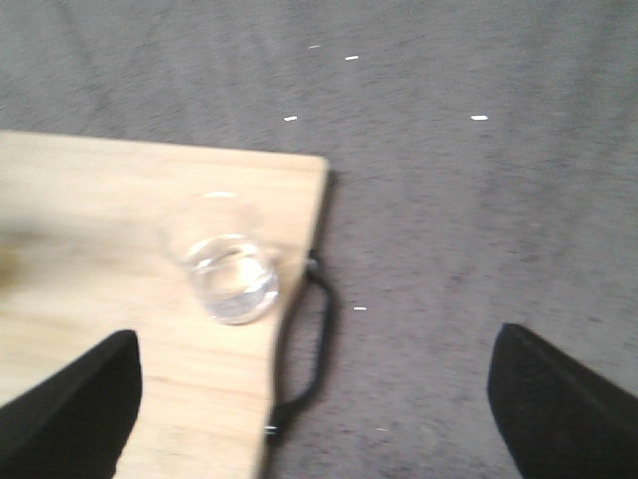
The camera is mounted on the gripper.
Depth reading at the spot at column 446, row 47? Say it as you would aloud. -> Four hundred sixty-three millimetres
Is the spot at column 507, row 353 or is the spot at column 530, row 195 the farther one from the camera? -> The spot at column 530, row 195
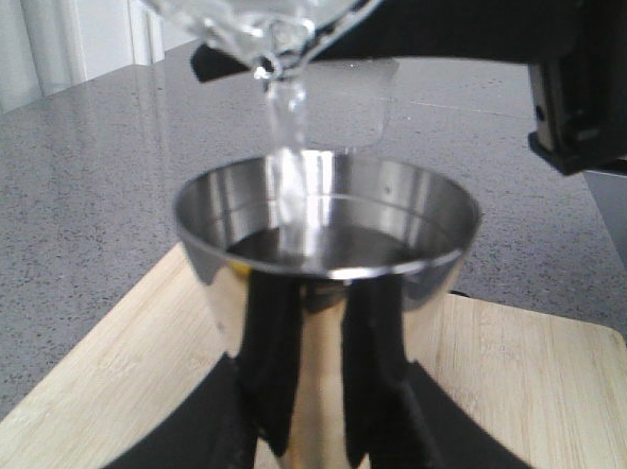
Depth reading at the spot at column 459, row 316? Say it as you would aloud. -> Three hundred seven millimetres
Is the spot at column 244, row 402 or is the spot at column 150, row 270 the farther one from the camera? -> The spot at column 150, row 270
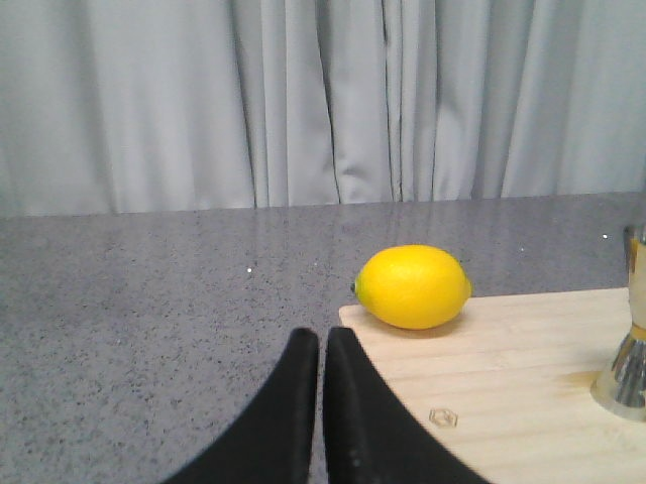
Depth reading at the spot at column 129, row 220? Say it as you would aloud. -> Six hundred sixty-four millimetres
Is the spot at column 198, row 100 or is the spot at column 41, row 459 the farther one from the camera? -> The spot at column 198, row 100
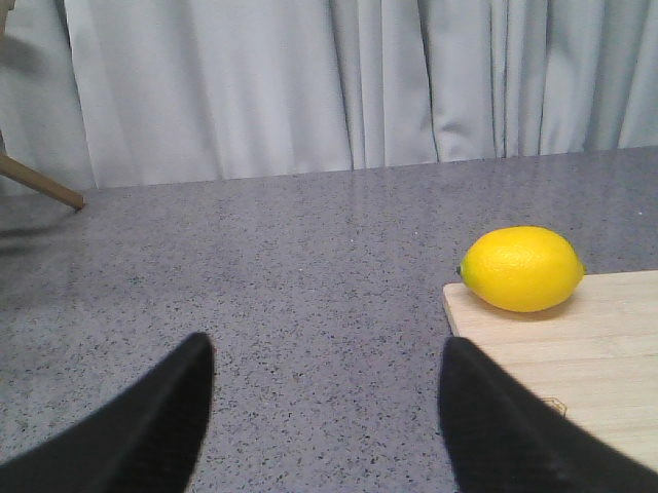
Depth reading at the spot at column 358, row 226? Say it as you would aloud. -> Five hundred eighty-eight millimetres
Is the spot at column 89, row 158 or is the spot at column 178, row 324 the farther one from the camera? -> The spot at column 89, row 158
